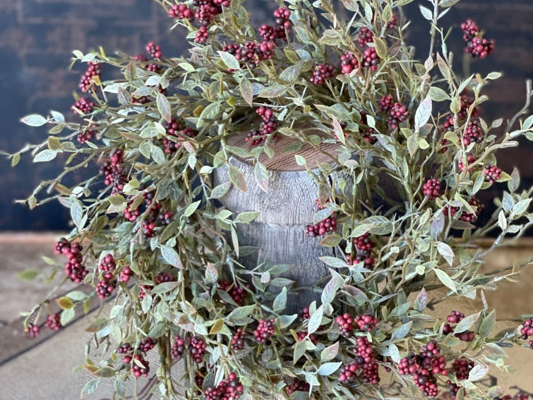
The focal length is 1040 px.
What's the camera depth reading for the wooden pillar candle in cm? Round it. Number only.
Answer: 60
